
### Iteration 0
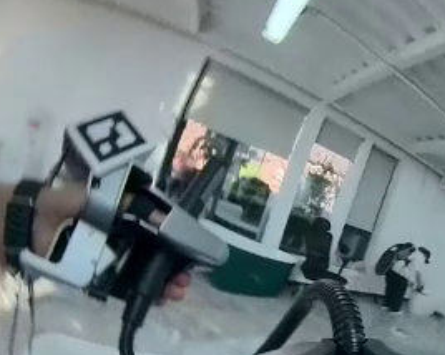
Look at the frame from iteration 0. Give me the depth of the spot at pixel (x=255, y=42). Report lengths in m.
3.14 meters

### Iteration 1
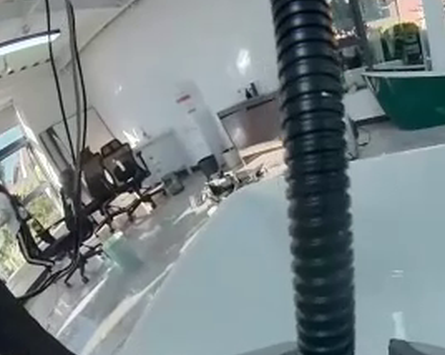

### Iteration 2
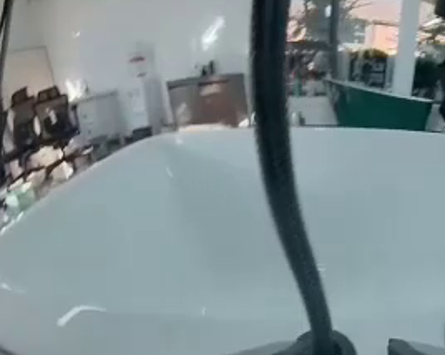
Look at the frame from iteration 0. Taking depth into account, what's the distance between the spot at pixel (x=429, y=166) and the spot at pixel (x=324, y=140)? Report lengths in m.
2.08 meters
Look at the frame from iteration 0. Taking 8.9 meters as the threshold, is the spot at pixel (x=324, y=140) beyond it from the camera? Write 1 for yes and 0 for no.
0
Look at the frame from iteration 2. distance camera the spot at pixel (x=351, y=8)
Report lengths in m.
2.61 meters
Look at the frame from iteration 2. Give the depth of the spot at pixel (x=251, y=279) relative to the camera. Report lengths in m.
0.78 meters
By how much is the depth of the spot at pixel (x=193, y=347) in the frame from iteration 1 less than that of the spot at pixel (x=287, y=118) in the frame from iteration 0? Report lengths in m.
3.00 meters
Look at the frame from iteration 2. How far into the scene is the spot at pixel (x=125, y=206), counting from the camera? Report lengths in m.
0.71 meters
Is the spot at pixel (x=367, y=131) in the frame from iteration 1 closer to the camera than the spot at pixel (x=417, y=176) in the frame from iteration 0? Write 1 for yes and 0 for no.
1
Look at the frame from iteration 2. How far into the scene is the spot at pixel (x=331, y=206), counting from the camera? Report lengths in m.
0.71 meters
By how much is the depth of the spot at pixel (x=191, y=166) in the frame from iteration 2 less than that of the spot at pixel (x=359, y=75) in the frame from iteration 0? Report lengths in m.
1.60 meters
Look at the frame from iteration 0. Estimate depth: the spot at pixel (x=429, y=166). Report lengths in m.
3.39 meters
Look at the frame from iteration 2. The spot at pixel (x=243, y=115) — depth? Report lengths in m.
3.20 meters
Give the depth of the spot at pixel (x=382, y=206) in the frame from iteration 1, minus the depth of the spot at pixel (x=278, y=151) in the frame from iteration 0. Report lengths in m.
-2.92 meters
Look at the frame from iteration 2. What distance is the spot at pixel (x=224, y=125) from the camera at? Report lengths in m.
3.08 meters
